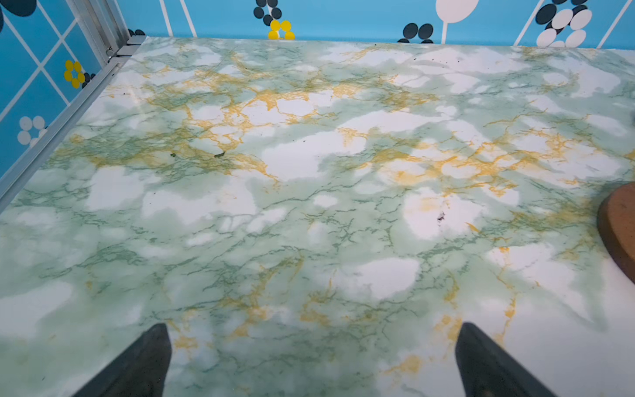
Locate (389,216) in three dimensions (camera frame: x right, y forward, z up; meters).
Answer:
(0.052, 0.215, -0.011)

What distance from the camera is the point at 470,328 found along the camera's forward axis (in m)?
0.09

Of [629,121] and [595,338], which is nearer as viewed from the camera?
[595,338]

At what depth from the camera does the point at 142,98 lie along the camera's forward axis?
0.29m

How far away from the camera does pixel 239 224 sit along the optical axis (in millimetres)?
211

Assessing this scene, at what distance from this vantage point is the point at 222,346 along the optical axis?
16.7 centimetres

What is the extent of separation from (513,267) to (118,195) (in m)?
0.28

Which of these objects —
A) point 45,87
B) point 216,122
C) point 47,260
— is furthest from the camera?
point 45,87

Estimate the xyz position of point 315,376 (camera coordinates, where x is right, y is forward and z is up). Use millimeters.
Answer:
(-1, 161, -85)

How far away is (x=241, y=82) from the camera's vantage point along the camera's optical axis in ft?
1.02

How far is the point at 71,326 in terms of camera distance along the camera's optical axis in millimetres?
170

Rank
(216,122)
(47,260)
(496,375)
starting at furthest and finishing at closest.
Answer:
(216,122) > (47,260) > (496,375)

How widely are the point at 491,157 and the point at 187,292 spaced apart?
9.92 inches

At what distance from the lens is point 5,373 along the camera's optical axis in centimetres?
15.7

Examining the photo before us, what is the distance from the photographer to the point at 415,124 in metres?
0.28

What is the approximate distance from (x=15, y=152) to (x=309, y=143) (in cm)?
31.2

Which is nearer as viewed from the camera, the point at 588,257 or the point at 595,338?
the point at 595,338

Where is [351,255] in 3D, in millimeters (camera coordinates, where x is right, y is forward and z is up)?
(23, 199, -34)

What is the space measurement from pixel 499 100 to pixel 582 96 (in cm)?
9.4

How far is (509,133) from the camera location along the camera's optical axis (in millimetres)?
271

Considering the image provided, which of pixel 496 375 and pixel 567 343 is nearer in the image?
pixel 496 375

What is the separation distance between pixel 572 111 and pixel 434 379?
0.956 ft

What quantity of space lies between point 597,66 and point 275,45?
39.1 centimetres
